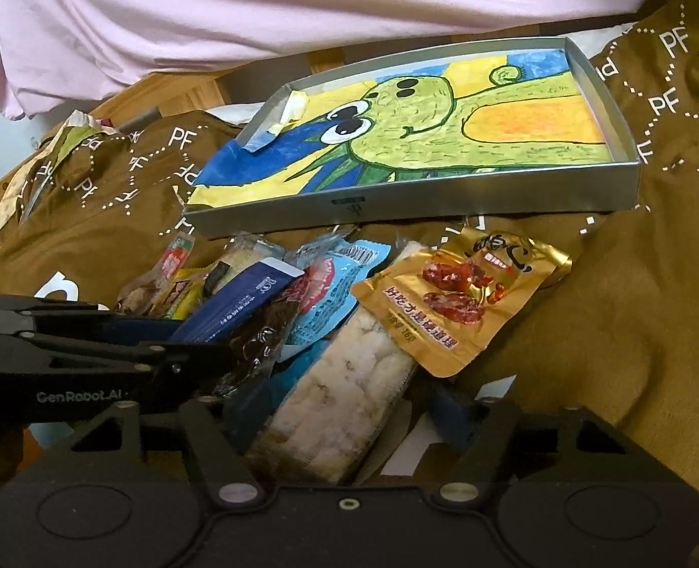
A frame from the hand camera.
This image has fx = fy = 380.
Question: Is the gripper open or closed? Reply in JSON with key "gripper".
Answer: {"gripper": "open"}

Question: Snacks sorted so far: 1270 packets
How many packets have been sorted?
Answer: So far, 1270 packets have been sorted.

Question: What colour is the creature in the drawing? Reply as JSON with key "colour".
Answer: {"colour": "green"}

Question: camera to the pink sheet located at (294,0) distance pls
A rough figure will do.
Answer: 36 centimetres

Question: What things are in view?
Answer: There is a cartoon picture in a shallow grey box, a pile of packaged snacks, a brown patterned cloth, a pink cloth and a black gripper.

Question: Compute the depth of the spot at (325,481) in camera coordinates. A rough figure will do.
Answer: 12 centimetres

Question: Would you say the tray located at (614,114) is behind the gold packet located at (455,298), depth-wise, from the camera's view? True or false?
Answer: True

